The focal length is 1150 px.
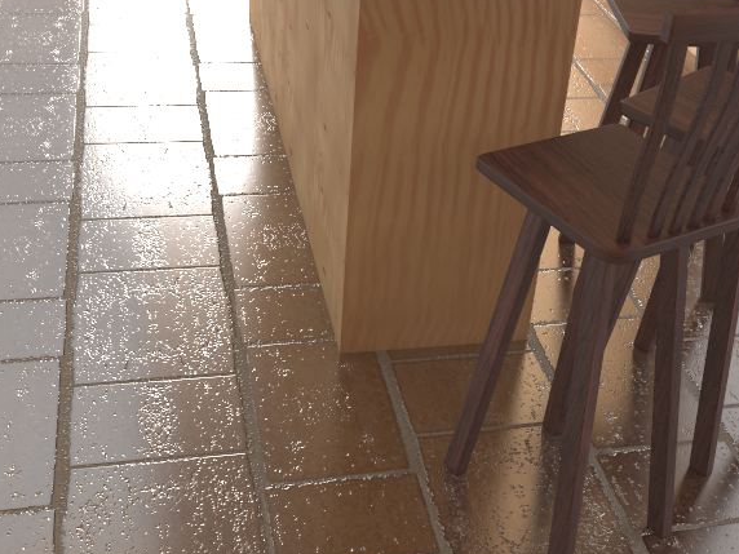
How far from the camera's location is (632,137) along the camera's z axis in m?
2.42

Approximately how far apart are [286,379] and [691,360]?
1138 millimetres

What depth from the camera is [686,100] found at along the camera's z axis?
102 inches

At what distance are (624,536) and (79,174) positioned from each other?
2.20m

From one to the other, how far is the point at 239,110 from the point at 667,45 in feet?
6.04

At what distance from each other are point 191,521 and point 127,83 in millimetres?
2358

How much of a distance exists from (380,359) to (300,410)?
30 centimetres

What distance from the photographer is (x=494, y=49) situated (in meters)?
2.71

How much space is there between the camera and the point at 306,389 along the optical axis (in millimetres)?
3002

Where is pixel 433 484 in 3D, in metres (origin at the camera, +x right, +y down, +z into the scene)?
(0.15, 0.49, 2.73)

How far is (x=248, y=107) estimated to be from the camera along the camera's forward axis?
4.38 meters

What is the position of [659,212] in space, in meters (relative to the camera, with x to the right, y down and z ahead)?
(0.52, -0.12, 2.03)

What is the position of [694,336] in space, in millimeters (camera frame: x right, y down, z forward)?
(947, 174, 3292)

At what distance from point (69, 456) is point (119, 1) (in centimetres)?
300

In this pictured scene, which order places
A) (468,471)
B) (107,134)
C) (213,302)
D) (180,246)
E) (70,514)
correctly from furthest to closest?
1. (107,134)
2. (180,246)
3. (213,302)
4. (468,471)
5. (70,514)

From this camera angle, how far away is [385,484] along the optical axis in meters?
2.72

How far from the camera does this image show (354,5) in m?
2.65

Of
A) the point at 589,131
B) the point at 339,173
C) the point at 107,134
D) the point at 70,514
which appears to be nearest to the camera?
the point at 589,131

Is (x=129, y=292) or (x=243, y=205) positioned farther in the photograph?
(x=243, y=205)

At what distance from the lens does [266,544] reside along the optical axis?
2551 mm

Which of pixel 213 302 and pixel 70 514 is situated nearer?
pixel 70 514

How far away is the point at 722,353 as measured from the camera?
8.71 ft

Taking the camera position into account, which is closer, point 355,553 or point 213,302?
point 355,553
